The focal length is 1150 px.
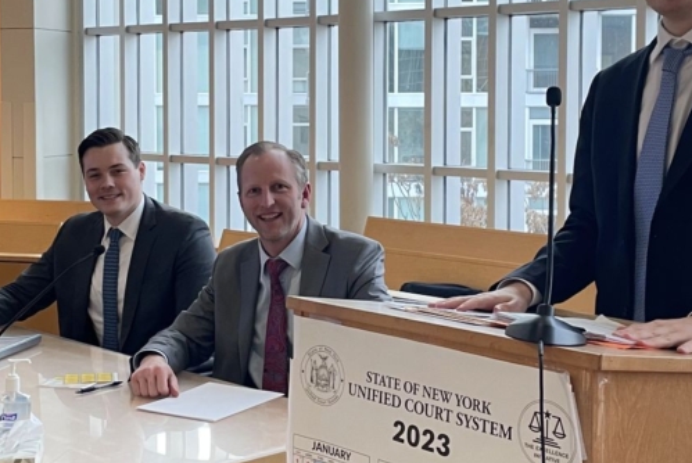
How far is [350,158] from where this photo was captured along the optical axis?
7.97 metres

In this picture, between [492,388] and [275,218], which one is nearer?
[492,388]

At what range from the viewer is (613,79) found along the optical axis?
6.49ft

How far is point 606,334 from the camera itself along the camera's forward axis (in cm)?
136

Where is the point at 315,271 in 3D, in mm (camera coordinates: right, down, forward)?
(-80, 104, 3043)

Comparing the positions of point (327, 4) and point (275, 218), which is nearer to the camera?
point (275, 218)

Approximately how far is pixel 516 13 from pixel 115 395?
506 cm

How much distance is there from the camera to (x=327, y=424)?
153 centimetres

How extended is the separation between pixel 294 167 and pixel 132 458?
1.12 metres

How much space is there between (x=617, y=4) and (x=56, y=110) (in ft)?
17.1

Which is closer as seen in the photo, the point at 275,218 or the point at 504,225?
the point at 275,218

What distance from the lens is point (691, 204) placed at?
5.88 feet

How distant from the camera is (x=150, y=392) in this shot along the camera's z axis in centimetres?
272

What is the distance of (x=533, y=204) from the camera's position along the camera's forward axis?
24.1ft

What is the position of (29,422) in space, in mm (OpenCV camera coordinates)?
(-637, 384, 2330)

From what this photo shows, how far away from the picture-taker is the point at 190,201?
31.1ft

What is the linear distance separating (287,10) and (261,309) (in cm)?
583

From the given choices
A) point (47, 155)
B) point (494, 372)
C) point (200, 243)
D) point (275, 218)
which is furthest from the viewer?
point (47, 155)

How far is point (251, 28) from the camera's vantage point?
8841mm

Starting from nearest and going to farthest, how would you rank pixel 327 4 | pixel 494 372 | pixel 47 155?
pixel 494 372, pixel 327 4, pixel 47 155

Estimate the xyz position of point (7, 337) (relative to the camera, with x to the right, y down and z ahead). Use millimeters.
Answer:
(-988, 310, 3372)

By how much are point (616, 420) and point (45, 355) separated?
7.47 ft

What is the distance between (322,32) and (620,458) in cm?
732
